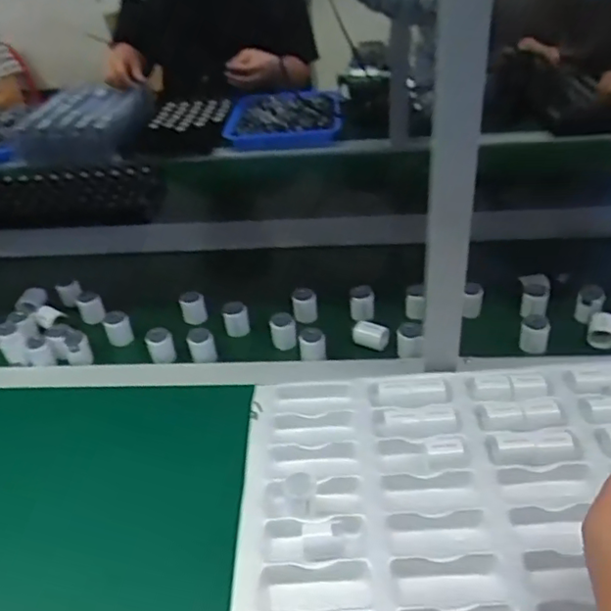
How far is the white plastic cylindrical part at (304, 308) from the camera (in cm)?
85.1
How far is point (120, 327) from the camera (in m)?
0.826
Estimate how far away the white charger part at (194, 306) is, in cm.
86.3
